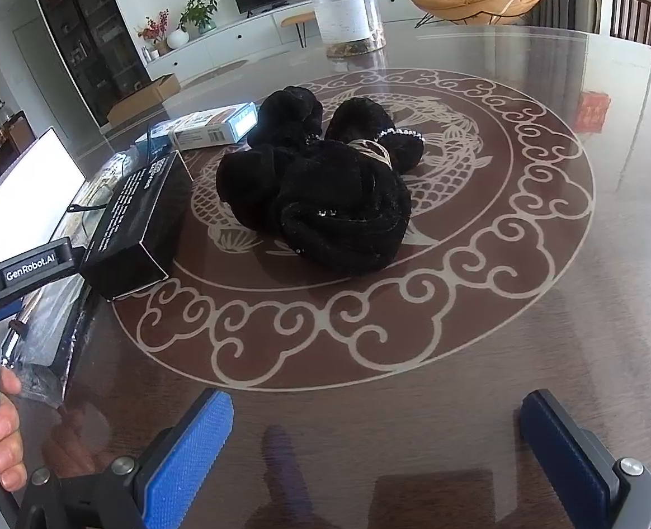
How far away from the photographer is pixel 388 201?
152mm

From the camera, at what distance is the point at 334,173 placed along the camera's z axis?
15.0 centimetres

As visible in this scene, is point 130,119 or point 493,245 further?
point 130,119

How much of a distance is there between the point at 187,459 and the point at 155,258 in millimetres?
133

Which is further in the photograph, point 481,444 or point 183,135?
point 183,135

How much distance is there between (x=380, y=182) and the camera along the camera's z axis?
0.153 m

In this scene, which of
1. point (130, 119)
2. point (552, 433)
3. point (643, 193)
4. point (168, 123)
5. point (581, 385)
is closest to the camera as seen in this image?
point (552, 433)

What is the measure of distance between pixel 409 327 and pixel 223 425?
8.2 cm

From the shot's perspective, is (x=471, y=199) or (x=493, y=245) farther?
(x=471, y=199)

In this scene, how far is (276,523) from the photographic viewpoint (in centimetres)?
10.0

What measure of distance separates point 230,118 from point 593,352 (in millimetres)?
303

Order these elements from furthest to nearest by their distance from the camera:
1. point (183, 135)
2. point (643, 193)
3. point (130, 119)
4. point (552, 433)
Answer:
point (130, 119), point (183, 135), point (643, 193), point (552, 433)

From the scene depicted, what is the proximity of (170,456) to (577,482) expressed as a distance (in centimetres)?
10.7

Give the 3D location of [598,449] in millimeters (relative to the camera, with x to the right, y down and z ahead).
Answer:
(69, 48, 58)

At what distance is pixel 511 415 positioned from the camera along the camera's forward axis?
10.1 centimetres

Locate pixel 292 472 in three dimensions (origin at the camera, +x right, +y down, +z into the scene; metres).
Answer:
(-0.015, 0.076, 0.111)

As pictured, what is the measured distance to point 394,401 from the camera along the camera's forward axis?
0.390 feet

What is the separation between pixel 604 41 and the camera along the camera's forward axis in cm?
34.5

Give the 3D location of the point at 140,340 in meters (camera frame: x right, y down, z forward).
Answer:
(-0.108, 0.041, 0.175)

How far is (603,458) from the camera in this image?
0.054 metres

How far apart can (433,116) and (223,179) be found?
16.5 cm

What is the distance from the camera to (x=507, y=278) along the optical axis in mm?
137

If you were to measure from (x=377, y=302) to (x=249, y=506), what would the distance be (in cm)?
10.2
